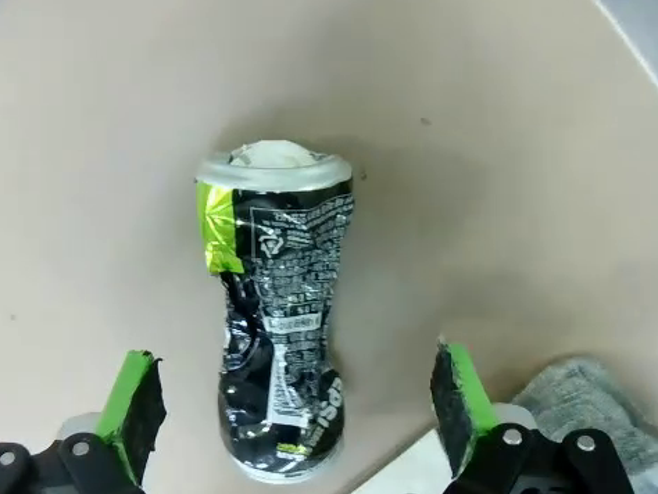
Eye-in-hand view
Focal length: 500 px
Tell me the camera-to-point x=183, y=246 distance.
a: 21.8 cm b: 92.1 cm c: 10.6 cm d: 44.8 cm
a: 21.8 cm

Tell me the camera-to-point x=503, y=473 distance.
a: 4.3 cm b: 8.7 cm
b: 8.7 cm

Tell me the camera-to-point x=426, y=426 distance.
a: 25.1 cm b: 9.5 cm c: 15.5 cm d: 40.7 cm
a: 25.1 cm

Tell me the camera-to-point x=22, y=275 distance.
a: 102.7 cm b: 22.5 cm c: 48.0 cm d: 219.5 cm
b: 22.5 cm

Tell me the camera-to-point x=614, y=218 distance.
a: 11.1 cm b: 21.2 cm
b: 21.2 cm

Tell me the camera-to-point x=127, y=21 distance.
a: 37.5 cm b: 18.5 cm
b: 18.5 cm

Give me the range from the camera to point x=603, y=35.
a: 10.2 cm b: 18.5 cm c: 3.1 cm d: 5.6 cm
b: 18.5 cm

